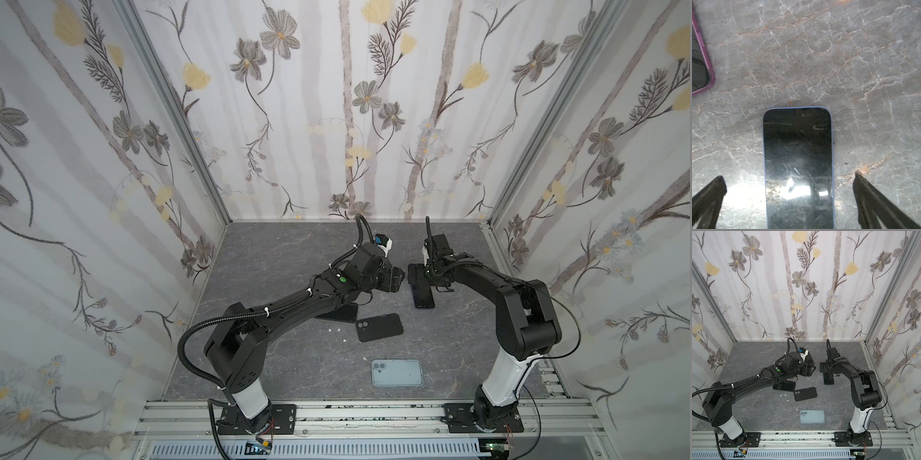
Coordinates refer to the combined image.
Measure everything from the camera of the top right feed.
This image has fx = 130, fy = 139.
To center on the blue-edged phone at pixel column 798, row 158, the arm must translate right.
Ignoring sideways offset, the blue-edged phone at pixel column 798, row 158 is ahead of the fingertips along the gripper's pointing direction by 37 millimeters.
